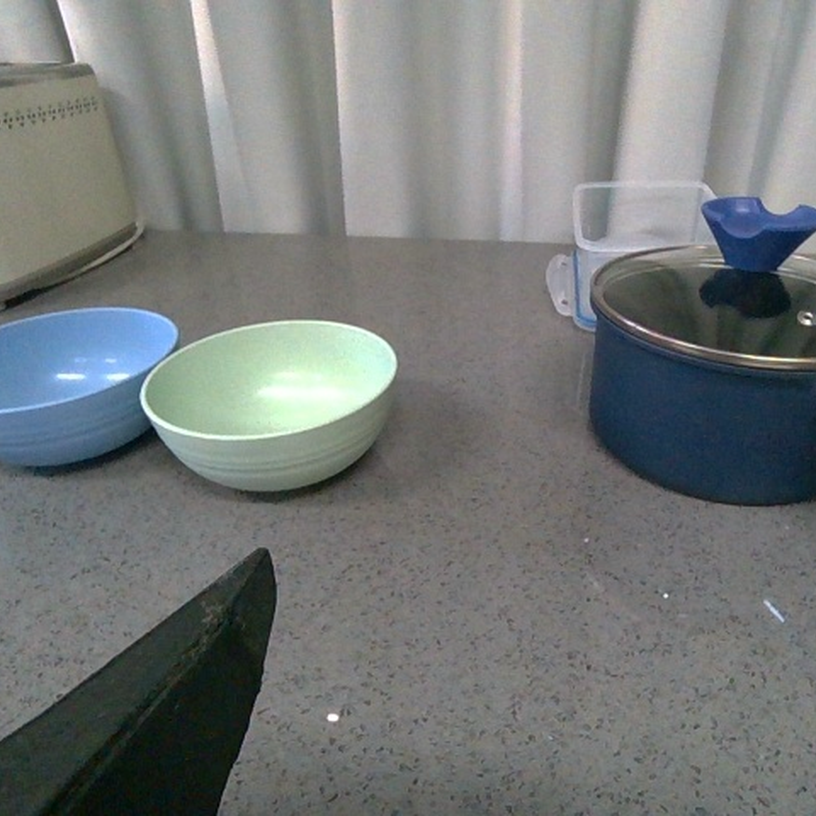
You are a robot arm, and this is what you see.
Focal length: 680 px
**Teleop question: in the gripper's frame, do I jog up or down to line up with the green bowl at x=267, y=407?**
down

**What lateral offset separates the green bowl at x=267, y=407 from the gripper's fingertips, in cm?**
14.7 centimetres left

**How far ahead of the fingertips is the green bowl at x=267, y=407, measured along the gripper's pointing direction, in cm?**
29.7 centimetres

